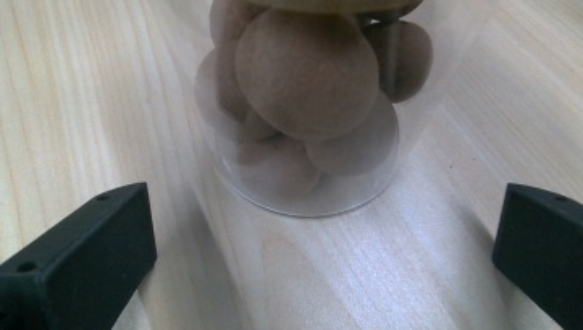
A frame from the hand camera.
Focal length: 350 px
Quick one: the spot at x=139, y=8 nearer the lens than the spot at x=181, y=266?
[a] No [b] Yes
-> [a]
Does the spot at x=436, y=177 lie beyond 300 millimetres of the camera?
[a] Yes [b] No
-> [b]
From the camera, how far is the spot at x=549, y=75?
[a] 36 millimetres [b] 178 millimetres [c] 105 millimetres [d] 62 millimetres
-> [b]
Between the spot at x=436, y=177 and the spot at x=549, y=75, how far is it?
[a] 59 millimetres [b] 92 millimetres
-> [b]
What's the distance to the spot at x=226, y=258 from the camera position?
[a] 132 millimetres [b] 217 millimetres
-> [a]
